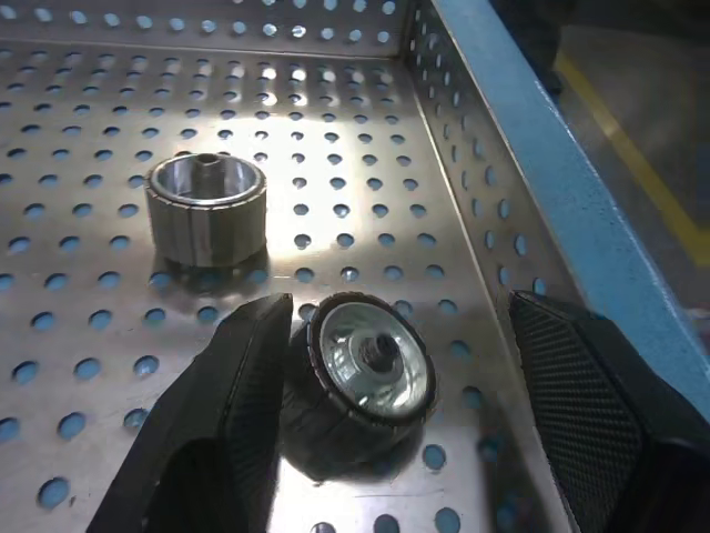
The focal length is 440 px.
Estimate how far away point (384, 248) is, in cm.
15.0
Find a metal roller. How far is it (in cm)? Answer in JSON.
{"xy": [195, 202], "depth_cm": 11.9}
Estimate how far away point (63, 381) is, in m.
0.109
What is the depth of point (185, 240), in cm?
12.6
